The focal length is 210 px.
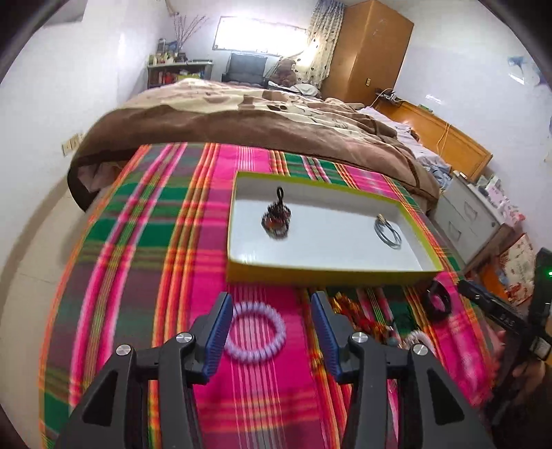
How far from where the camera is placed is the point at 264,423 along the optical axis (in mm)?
111

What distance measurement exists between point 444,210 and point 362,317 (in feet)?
3.611

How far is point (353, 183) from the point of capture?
39.1 cm

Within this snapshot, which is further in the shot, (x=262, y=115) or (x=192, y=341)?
(x=262, y=115)

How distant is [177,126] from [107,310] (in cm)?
63.1

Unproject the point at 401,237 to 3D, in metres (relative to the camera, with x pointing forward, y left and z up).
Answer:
(0.302, -0.208, 0.007)

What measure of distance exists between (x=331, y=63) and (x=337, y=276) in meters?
2.972

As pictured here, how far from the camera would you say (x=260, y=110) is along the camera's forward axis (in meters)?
0.766

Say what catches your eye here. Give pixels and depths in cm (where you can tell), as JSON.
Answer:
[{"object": "brown blanket", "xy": [241, 117], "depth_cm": 69.6}, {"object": "lilac spiral hair tie", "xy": [257, 331]}, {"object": "black band", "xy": [437, 300]}, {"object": "plaid cloth", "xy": [138, 241], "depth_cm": 19.3}, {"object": "dark bead bracelet", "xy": [276, 219]}, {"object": "flower charm", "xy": [387, 232], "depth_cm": 30.0}]

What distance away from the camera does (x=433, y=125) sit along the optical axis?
3.845ft

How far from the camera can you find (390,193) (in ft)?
1.343

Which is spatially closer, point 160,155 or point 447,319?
point 447,319

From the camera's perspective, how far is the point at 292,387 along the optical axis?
0.136 metres

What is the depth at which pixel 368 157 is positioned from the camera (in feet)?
2.599

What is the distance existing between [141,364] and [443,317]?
12.42 inches

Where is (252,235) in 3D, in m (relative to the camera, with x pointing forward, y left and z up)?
(0.234, 0.023, 0.006)

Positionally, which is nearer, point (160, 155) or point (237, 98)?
point (160, 155)

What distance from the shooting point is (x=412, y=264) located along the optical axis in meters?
0.263
